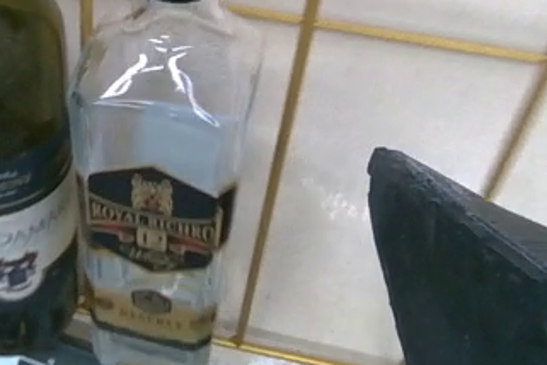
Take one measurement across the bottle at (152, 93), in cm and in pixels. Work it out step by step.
Real size: about 6.5 cm
Opposite edges: (74, 80), (250, 111)
Apparent size = sqrt((250 - 74)^2 + (111 - 80)^2) = 179 px
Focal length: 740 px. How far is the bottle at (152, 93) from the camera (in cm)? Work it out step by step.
Distance = focal length * real size / apparent size = 740 * 6.5 / 179 = 26.9 cm
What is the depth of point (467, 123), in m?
0.414
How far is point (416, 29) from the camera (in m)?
0.425
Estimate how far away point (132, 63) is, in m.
0.260
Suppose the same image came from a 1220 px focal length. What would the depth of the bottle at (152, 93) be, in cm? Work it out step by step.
Distance = focal length * real size / apparent size = 1220 * 6.5 / 179 = 44.3 cm
